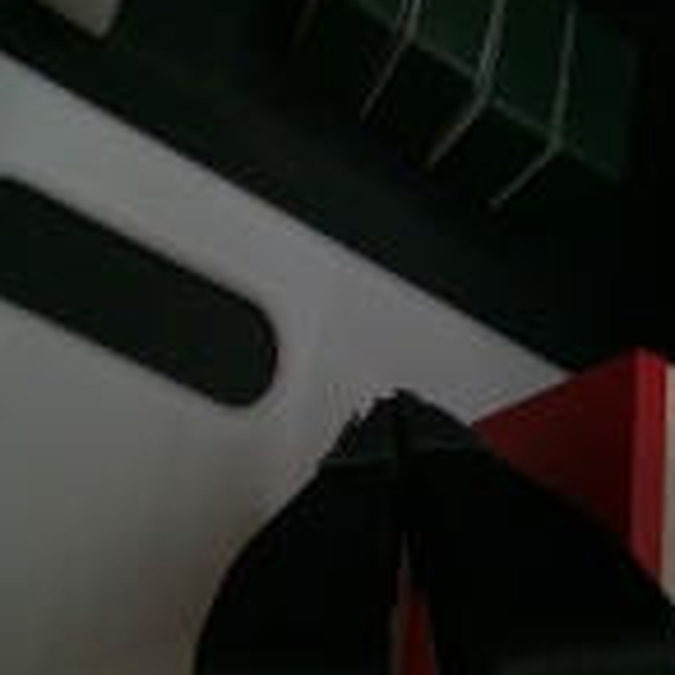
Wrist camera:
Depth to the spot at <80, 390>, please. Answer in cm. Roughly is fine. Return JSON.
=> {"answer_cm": 16}
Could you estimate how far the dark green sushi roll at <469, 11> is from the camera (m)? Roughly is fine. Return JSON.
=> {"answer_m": 0.18}
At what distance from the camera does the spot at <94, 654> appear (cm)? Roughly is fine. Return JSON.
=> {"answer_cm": 16}
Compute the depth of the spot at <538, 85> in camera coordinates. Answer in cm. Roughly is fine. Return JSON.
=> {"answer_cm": 18}
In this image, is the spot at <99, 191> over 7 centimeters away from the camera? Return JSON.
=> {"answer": true}
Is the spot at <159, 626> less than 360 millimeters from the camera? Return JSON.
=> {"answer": true}
